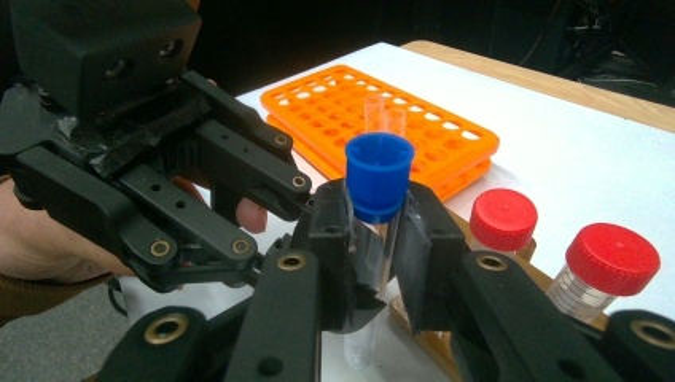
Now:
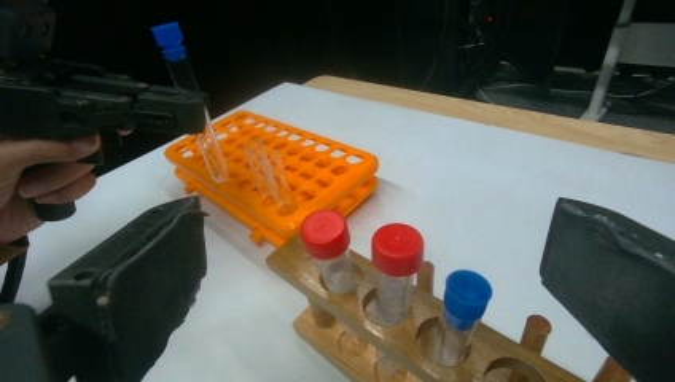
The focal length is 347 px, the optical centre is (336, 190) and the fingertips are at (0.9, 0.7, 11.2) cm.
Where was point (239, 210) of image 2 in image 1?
[334, 170]
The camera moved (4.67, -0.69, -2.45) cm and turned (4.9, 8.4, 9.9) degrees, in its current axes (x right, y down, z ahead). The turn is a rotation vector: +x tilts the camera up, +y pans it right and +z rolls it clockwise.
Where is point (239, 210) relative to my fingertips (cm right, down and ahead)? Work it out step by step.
In image 1: (334, 170)
Lens distortion: small
Corrected for the turn = (334, 170) rotated by (-4.9, -8.4, -9.9) degrees = (282, 205)
Shift in x = 282 - 239 = 43 px
Pixels from centre = 282 - 336 = -54 px
Depth = (focal length × move right - pixels from centre × move ahead) / shift = (347 × 4.67 - (-54) × (-2.45)) / 43 = (1620.49 - 132.3) / 43 = 1488.19 / 43 = 34.6 cm
Right of the camera = (x - centre x) × depth / focal length = (239 - 336) × 34.6 / 347 = -9.7 cm
Down from the camera = (y - centre y) × depth / focal length = (210 - 190) × 34.6 / 347 = 2.0 cm
Offset = (right, down, depth) - fingertips = (-9.7, 2.0, 34.6) - (0.9, 0.7, 11.2) = (-10.6, 1.3, 23.4) cm
Is that point where the fingertips would close? no
